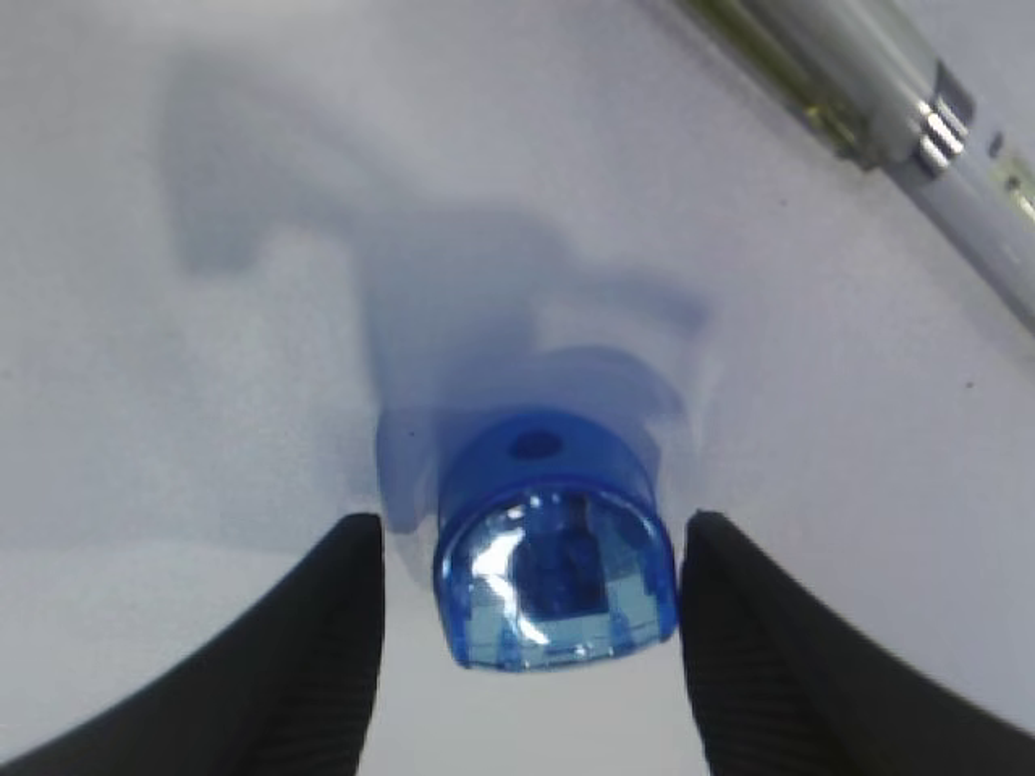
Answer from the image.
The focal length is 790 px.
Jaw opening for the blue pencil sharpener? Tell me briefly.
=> Probably around 32 mm.
